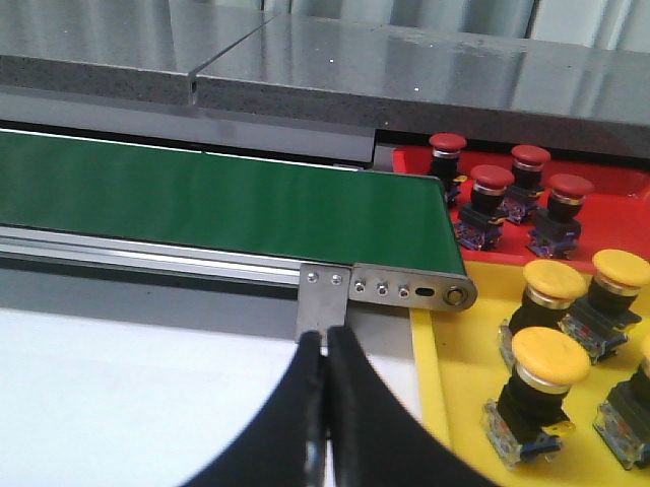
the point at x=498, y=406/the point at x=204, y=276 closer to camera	The point at x=498, y=406.
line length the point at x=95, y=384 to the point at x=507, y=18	114.1 cm.
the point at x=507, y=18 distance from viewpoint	113.0 cm.
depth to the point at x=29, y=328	34.9 cm.
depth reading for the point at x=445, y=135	52.0 cm.
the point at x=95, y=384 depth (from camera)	31.4 cm.
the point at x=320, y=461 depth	6.9 cm.
